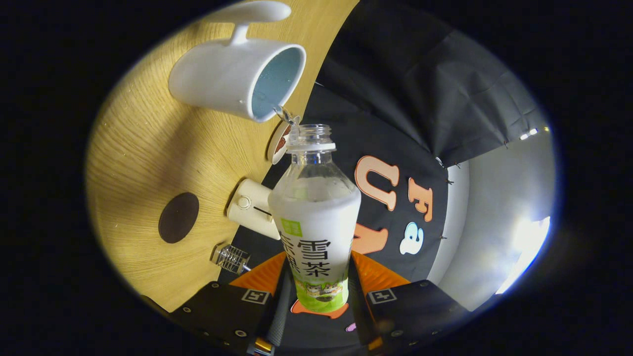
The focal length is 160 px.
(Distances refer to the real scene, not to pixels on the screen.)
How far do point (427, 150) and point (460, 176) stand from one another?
2.405 feet

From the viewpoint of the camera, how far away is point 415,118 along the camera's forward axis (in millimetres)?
844

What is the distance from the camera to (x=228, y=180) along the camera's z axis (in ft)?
1.055

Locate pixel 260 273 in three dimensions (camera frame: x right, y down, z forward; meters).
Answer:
(-0.044, 0.075, 0.097)

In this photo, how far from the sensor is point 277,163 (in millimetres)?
687

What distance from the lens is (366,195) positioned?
2.569 feet

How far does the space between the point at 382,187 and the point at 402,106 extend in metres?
0.593

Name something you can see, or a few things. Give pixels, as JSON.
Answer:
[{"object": "dark round coaster", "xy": [178, 217]}, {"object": "wooden table", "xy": [144, 143]}, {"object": "white cup", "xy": [227, 79]}]

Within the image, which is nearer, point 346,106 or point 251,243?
point 251,243

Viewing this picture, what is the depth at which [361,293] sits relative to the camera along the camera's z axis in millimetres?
73

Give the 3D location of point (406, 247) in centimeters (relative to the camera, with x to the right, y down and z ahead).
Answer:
(50.7, 42.6, 79.2)

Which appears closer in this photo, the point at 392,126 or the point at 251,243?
the point at 251,243

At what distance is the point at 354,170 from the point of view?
802 millimetres

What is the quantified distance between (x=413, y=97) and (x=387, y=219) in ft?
2.687

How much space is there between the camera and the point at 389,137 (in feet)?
3.161

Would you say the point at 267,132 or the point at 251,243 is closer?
the point at 267,132

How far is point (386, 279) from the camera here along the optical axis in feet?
0.278

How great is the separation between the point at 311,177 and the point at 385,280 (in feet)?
0.299
